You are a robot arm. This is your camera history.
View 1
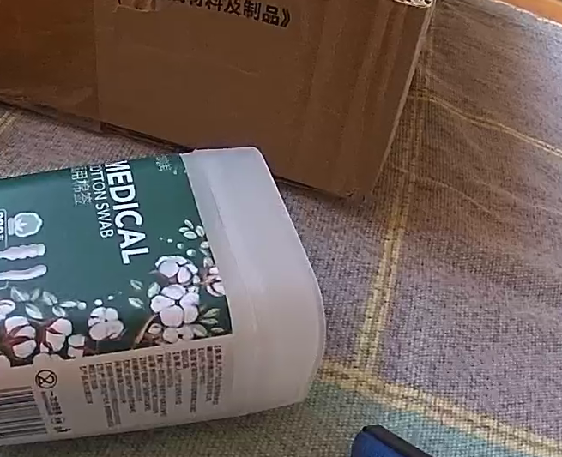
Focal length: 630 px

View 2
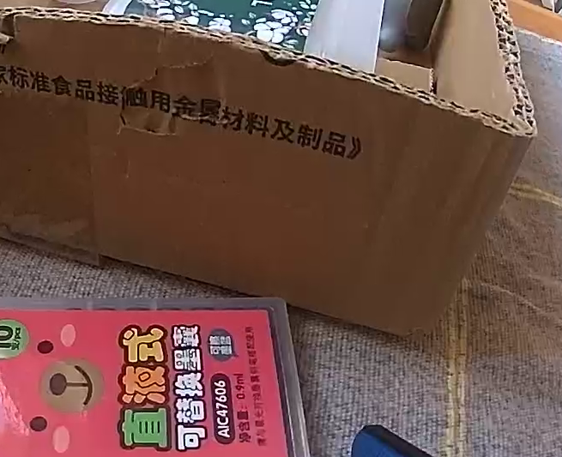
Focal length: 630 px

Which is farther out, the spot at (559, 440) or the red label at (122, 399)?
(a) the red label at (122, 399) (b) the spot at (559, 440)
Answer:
b
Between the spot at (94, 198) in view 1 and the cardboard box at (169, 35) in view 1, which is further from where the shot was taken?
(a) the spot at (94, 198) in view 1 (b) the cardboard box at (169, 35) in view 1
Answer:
b
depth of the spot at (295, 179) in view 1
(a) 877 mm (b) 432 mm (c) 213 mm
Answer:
c
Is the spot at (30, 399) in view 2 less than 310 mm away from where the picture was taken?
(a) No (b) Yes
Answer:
b
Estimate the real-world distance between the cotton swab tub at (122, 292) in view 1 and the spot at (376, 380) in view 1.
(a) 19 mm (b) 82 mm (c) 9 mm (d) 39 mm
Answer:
b
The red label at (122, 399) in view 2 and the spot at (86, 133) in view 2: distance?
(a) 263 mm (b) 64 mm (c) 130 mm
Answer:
b
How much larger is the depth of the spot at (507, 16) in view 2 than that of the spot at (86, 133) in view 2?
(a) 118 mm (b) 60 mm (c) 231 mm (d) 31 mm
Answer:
d
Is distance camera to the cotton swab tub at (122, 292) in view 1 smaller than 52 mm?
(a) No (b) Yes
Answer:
a
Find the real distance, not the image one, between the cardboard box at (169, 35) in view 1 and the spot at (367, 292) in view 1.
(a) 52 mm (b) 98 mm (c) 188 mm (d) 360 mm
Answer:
b
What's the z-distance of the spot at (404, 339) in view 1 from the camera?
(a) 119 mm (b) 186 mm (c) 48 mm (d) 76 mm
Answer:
b
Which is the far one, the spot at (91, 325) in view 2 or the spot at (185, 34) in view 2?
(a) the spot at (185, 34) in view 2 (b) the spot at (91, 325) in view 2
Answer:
b
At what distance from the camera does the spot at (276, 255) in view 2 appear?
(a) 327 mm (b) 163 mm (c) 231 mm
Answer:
b
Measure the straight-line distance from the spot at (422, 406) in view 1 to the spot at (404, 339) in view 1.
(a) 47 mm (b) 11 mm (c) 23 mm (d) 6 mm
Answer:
c
